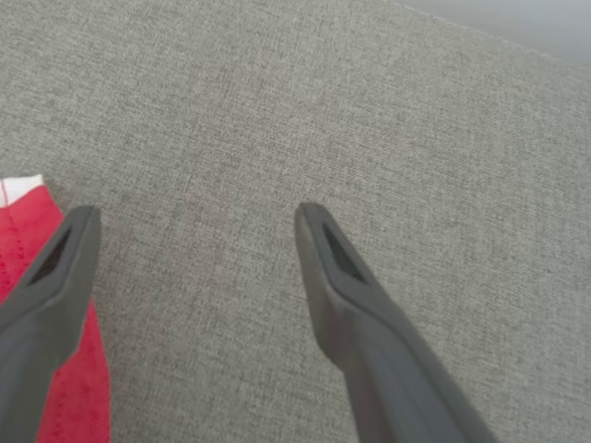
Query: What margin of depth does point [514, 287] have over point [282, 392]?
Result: 28 mm
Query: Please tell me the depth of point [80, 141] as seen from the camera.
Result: 141 mm
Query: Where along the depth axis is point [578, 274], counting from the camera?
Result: 174 mm
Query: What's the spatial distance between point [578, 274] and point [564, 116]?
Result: 61 mm
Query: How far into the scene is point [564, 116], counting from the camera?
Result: 196 mm
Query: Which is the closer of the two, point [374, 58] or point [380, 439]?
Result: Point [380, 439]
